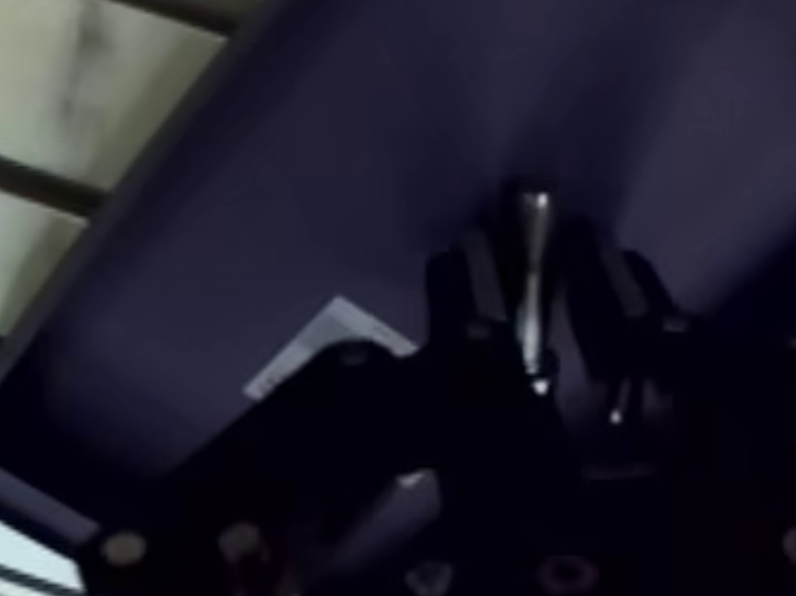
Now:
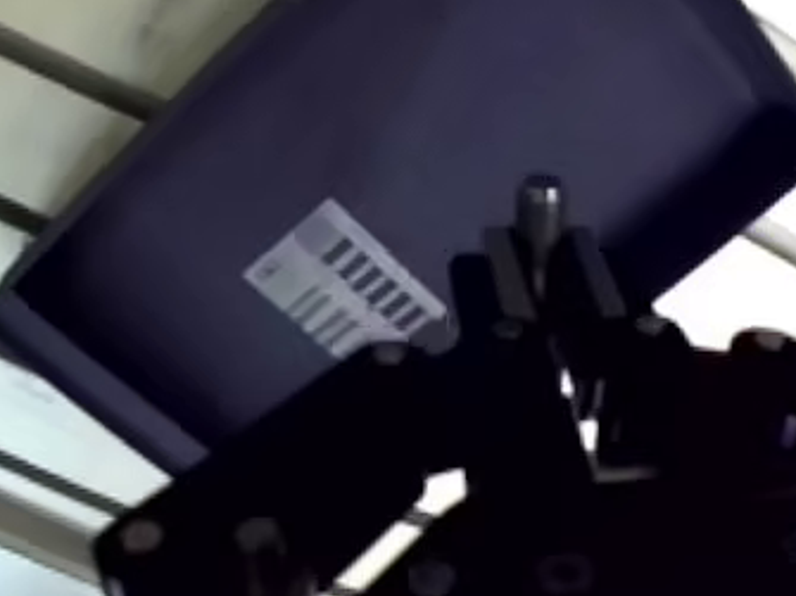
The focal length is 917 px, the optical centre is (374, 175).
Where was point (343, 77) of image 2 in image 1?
[335, 142]
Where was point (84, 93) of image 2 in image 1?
[10, 192]
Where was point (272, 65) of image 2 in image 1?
[236, 137]
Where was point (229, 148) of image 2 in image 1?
[199, 246]
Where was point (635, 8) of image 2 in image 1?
[731, 4]
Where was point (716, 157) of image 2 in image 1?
out of view
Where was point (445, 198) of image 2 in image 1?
hidden
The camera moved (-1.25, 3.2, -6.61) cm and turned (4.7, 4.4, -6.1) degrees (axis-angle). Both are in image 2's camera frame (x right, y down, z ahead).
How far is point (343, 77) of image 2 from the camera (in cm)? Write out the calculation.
Match in image 1: (335, 142)
Lens distortion: small
With the camera's turn undone = (335, 142) rotated by (-4.7, -4.4, 6.1) degrees = (264, 209)
Disparity in y = 209 - 77 = 132 px
Pixels from centre = 209 - 175 = 34 px
Depth = (focal length × move down - pixels from centre × move ahead) / disparity = (917 × 3.2 - 34 × (-6.61)) / 132 = (2934.4 - (-224.74)) / 132 = 3159.14 / 132 = 23.9 cm
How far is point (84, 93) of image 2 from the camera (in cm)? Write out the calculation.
Match in image 1: (10, 192)
Lens distortion: too large to triangulate
Depth by eye ≈ 24.6 cm
